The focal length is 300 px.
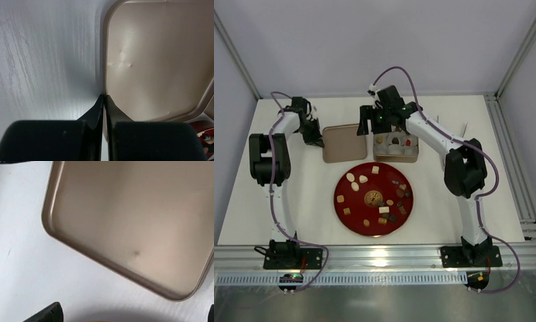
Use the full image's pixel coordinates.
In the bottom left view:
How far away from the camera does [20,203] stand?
36.7 cm

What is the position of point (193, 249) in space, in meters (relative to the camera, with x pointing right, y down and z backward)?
(0.075, 0.007, -0.257)

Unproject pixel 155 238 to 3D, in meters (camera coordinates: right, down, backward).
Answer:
(0.045, -0.003, -0.275)

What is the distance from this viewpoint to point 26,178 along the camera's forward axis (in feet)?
1.176

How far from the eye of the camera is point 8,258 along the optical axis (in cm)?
38.7

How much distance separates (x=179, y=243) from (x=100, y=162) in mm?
111

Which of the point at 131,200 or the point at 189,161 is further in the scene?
the point at 131,200

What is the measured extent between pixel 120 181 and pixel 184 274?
0.344ft

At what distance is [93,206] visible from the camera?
311 mm

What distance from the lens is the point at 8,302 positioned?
0.394 meters

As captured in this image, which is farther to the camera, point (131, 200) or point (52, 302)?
point (52, 302)

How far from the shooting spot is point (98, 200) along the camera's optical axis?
307 mm

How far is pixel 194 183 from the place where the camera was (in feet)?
0.829

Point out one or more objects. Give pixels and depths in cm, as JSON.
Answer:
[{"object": "lid", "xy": [162, 182], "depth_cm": 26.9}]

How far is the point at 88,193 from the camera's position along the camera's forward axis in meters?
0.313

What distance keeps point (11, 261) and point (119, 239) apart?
0.158m

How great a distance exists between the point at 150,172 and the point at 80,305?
0.157 metres
